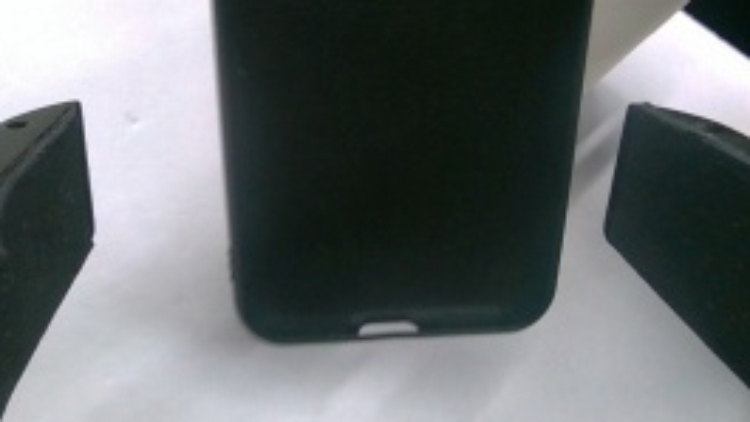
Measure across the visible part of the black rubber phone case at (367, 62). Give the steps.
Actual size ≈ 7.6 cm
Edge pixels: (219, 62), (581, 62)
Size in pixels = 581 − 219 = 362 px
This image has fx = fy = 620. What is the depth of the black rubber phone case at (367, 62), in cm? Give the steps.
Depth = focal length × actual size / size in pixels = 620 × 7.6 / 362 = 13.0 cm
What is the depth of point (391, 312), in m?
0.143
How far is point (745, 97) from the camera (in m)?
0.377
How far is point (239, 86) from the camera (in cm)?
12.3
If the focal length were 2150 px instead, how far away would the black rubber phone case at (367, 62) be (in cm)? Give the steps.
Depth = focal length × actual size / size in pixels = 2150 × 7.6 / 362 = 45.1 cm
